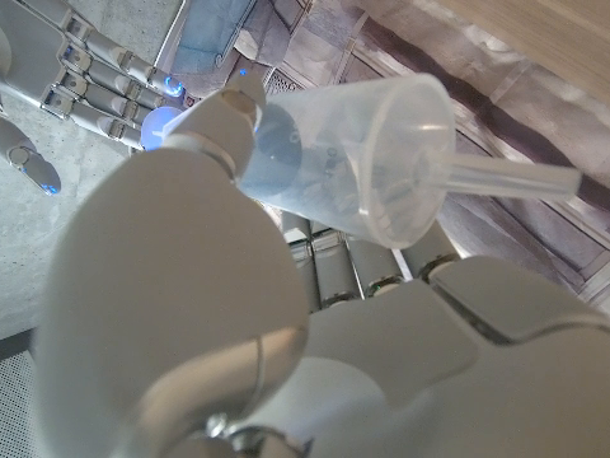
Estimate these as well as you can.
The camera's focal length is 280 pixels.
point-to-point distance pixel (43, 260)–pixel (12, 200) (centimetres): 26.0
pixel (38, 202) z distance from camera (centimetres): 90.0
closer to viewer pixel (489, 206) vs pixel (14, 368): pixel (489, 206)
farther one between pixel (449, 205) and pixel (43, 260): pixel (43, 260)
pixel (460, 112) depth from viewpoint (centimetres): 49.4
Distance (pixel (489, 206), pixel (460, 112)) (centimetres): 16.1
depth reading for pixel (12, 200) (centimetres): 84.2
